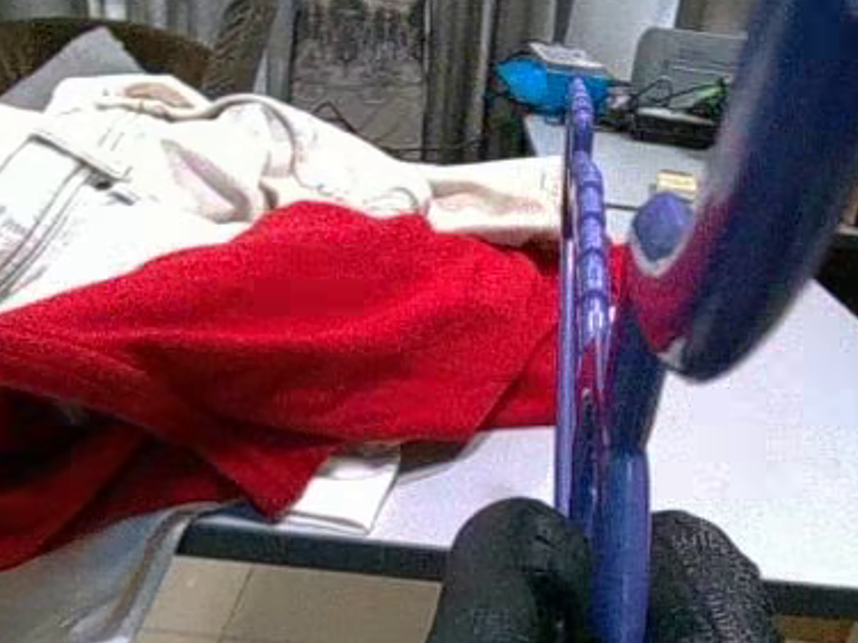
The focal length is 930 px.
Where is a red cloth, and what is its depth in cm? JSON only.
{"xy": [218, 369], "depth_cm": 30.6}
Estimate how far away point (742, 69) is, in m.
0.05
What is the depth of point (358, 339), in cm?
35.4
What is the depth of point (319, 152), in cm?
53.7
